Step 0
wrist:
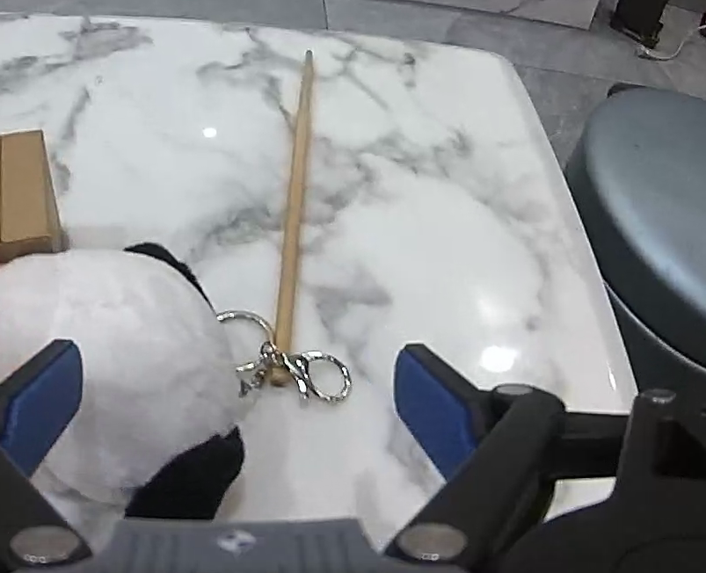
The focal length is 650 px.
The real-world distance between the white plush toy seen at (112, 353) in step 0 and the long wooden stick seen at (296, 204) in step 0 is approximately 0.151 meters.
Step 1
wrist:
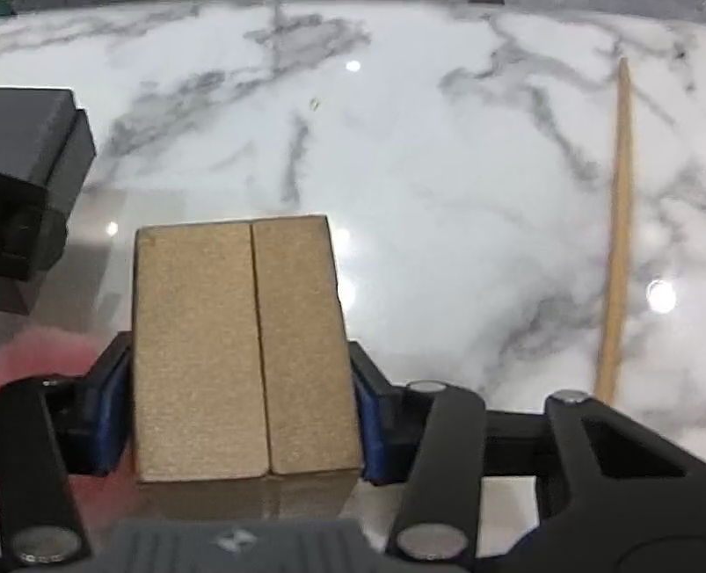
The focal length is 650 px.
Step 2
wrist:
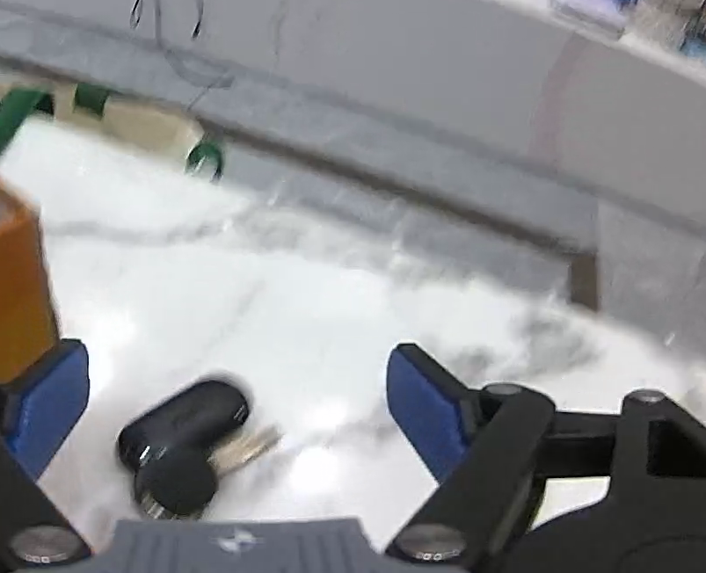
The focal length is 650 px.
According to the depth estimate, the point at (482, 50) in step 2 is 1.139 meters from the camera.
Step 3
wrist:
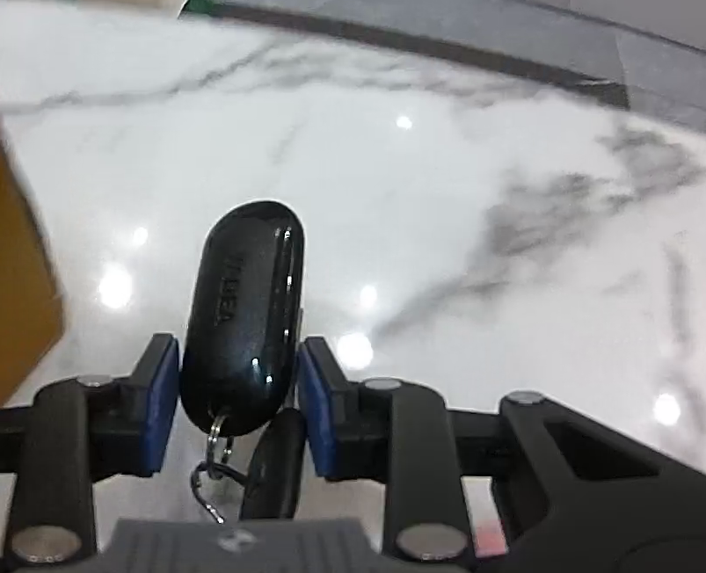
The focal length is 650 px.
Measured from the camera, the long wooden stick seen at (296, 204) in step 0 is 0.304 meters away.
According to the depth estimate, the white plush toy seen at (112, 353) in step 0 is 0.170 meters from the camera.
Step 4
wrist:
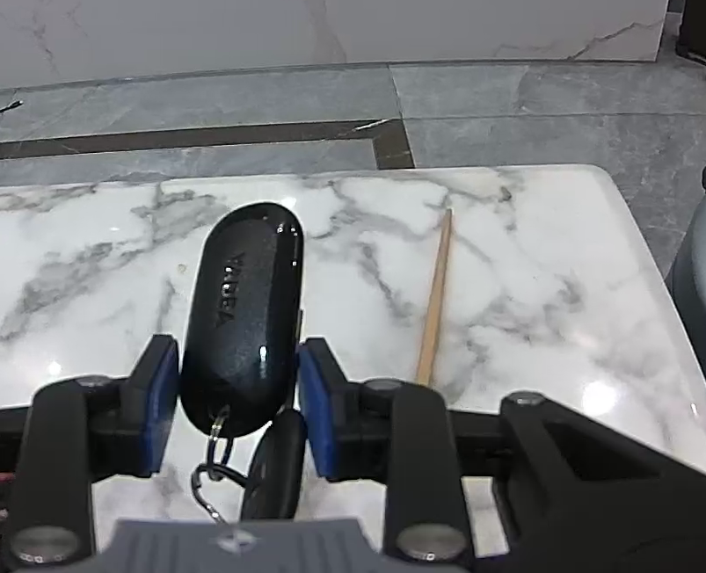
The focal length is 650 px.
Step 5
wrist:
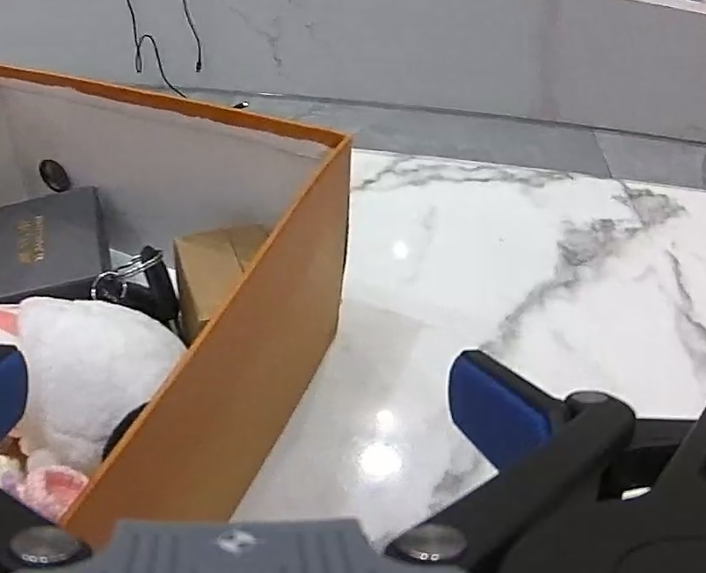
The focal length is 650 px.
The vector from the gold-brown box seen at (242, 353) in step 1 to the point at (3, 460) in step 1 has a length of 0.051 meters.
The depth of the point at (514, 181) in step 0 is 0.350 meters.
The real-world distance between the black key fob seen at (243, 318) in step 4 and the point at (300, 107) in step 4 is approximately 1.088 meters.
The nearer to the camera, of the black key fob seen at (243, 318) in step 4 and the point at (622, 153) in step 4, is the black key fob seen at (243, 318) in step 4.
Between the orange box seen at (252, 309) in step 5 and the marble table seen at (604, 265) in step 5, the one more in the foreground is the orange box.
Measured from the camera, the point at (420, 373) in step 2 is 0.120 meters away.
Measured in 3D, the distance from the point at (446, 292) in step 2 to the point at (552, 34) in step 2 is 0.888 meters.
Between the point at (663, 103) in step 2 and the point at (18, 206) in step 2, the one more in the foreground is the point at (18, 206) in step 2.
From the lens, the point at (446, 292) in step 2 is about 0.377 meters away.
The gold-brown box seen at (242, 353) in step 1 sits 0.115 meters from the camera.
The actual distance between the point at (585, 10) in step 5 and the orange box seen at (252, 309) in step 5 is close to 1.219 meters.
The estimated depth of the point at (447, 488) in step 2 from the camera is 0.074 meters.
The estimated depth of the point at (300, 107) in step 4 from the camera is 1.171 meters.
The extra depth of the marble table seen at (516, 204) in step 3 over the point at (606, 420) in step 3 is 0.050 meters.
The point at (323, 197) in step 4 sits 0.388 meters from the camera.
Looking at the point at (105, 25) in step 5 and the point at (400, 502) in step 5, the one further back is the point at (105, 25) in step 5.
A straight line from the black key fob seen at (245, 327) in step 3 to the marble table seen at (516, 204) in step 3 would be 0.156 meters long.
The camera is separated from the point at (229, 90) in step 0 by 0.355 meters.
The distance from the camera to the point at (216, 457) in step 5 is 0.222 meters.
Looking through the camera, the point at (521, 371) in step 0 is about 0.276 meters away.
